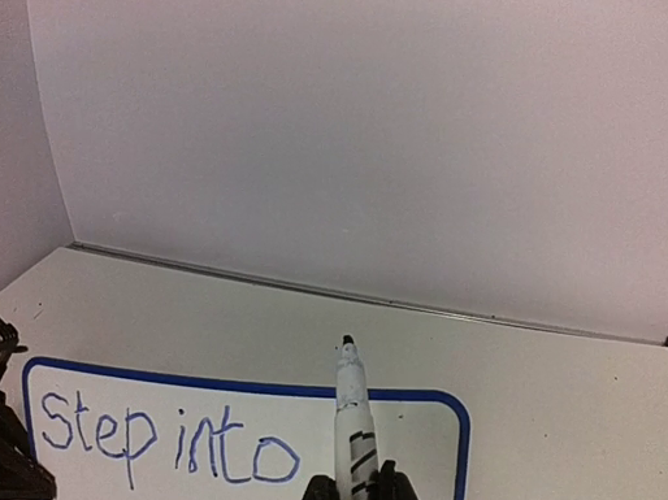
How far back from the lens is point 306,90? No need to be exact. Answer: About 0.56 m
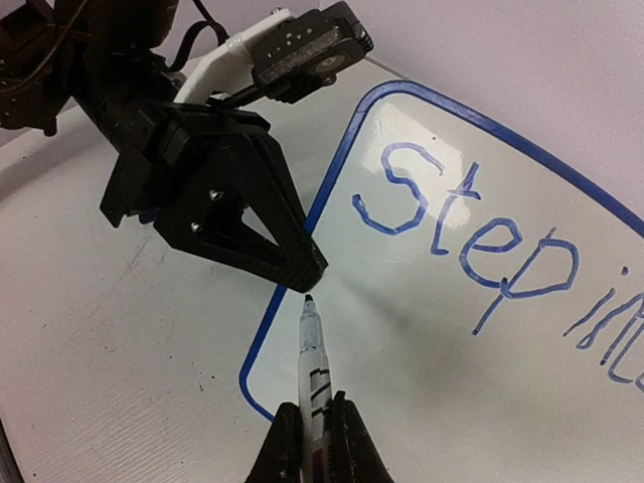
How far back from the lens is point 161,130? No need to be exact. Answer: About 0.13 m
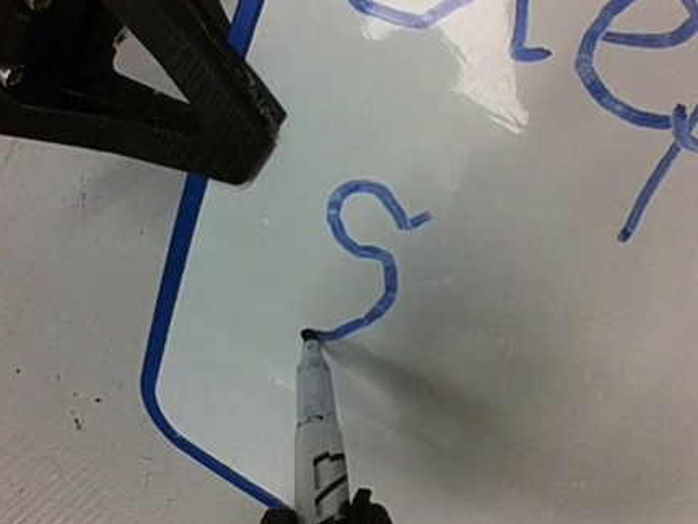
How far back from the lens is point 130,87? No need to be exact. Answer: About 0.13 m
